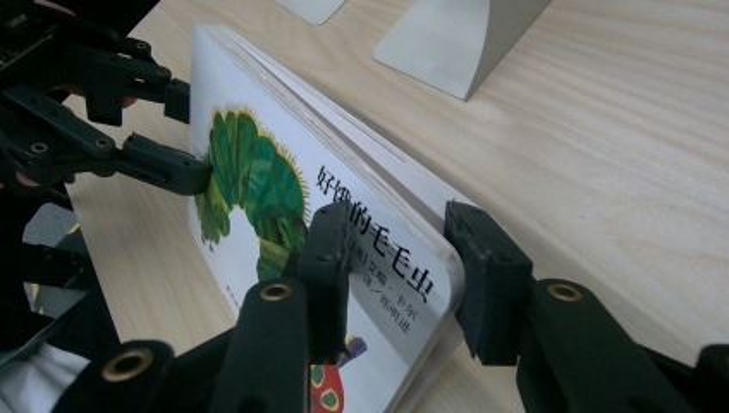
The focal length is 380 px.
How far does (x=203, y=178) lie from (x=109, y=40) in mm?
97

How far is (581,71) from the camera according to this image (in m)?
0.196

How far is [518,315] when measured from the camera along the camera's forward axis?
74mm

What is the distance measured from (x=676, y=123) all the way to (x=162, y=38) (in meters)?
0.439

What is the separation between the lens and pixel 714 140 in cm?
16.1

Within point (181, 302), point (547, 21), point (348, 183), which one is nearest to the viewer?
point (348, 183)

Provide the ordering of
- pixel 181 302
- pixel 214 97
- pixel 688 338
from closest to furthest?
pixel 688 338 → pixel 214 97 → pixel 181 302

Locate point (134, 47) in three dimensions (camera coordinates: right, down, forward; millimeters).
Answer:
(-133, -92, 215)

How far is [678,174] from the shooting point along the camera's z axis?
16.1cm

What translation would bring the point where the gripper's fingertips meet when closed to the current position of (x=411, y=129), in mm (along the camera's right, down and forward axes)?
(20, -52, 112)

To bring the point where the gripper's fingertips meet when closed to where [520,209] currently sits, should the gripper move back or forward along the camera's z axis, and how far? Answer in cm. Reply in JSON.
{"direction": "forward", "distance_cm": 6.9}

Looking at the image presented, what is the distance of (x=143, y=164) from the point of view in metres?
0.184

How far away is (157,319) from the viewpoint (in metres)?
0.246

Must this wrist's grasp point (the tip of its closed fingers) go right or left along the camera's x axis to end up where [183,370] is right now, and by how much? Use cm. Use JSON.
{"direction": "left", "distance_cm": 3.8}

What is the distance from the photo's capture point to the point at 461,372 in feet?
0.541

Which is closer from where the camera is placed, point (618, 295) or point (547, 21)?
point (618, 295)

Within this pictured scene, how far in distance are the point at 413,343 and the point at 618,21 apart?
211 millimetres

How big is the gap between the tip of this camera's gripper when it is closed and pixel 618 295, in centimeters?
10.9

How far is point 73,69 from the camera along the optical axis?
0.640ft

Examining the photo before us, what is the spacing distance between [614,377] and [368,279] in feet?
0.205

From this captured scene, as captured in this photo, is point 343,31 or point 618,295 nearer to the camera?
point 618,295

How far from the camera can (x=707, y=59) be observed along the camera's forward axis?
17.4 centimetres

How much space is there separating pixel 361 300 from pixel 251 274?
10.3 cm

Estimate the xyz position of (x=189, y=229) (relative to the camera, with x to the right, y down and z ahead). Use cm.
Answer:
(-12.3, 1.7, 26.4)

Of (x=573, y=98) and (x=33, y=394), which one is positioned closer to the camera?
(x=573, y=98)

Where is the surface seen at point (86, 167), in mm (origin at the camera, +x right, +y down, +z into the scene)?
(-129, -18, 172)

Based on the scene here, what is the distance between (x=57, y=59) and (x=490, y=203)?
0.234 meters
